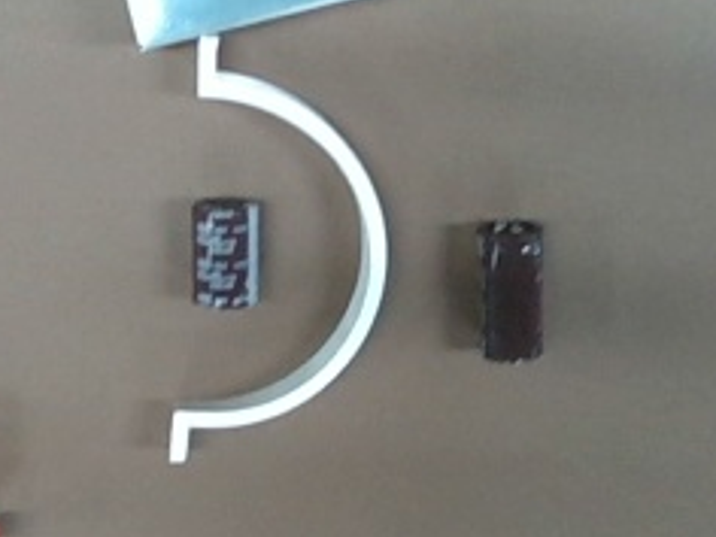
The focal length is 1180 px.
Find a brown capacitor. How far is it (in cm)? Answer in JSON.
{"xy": [511, 286], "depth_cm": 52.7}
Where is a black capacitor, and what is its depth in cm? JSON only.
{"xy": [219, 256], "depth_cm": 52.3}
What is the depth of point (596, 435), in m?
0.580
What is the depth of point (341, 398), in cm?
57.3
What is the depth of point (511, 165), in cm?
54.4
